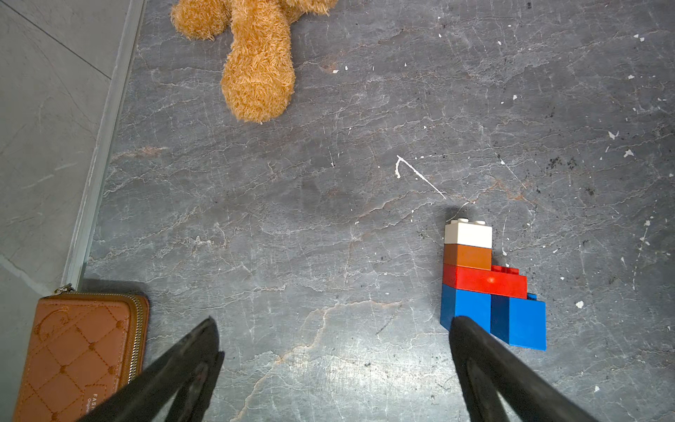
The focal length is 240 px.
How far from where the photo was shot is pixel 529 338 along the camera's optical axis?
207 millimetres

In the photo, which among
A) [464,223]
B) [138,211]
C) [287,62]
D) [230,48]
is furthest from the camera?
[230,48]

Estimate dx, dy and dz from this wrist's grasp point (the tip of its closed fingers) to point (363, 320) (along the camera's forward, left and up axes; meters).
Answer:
(0.150, -0.027, -0.064)

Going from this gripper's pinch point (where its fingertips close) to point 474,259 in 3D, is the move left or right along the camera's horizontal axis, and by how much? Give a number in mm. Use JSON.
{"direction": "right", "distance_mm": 128}

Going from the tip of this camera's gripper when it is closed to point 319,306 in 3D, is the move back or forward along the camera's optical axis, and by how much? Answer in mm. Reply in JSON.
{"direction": "forward", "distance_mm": 154}

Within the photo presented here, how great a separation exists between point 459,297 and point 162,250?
31.4 centimetres

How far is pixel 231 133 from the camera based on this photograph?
0.28 m

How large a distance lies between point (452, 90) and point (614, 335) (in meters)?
0.29

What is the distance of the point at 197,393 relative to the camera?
0.273 ft

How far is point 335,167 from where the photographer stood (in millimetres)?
272

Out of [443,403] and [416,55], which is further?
[416,55]

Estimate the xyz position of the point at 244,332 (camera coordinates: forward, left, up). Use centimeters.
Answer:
(24.8, 9.7, -12.8)

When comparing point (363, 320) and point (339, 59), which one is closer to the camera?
point (363, 320)

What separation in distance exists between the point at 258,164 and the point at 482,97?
0.900 feet

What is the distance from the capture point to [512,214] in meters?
0.26

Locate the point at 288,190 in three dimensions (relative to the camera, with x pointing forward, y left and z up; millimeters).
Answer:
(270, 56, 12)

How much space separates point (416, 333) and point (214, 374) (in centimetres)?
20.3

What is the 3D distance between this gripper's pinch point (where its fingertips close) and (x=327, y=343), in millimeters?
171

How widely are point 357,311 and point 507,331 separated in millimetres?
136

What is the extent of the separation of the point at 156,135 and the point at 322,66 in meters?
0.22

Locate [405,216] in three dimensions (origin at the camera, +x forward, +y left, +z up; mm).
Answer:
(260, -76, -15)

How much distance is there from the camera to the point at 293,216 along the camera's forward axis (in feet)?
0.87

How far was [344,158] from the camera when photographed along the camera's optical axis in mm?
274

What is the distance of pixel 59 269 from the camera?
31.0cm

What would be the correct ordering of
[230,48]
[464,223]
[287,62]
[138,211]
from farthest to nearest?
1. [230,48]
2. [138,211]
3. [287,62]
4. [464,223]

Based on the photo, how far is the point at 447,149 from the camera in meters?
0.27

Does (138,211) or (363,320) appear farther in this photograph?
(138,211)
